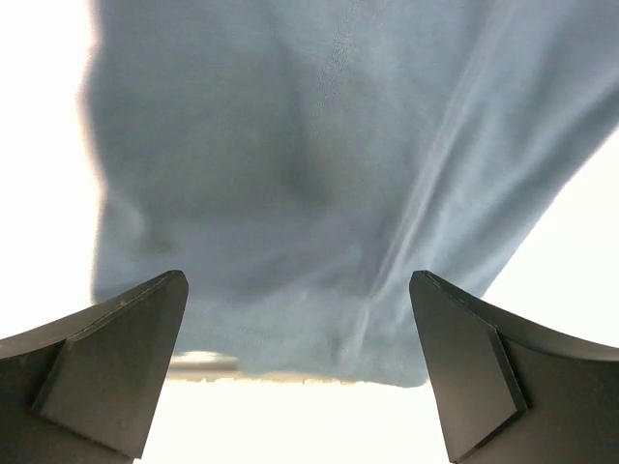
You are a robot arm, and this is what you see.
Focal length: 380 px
**How far away does the spot at pixel column 476, row 244 sit from the point where this was shot?
A. 10.2 centimeters
B. 20.8 centimeters**
B

**How far away from the viewer does the spot at pixel column 36, row 219 sit?
A. 16.8 centimeters
B. 11.8 centimeters**
A

**Give the depth of the spot at pixel column 26, row 262 relative to the camera.
A. 11.4 centimeters
B. 18.0 centimeters**
B

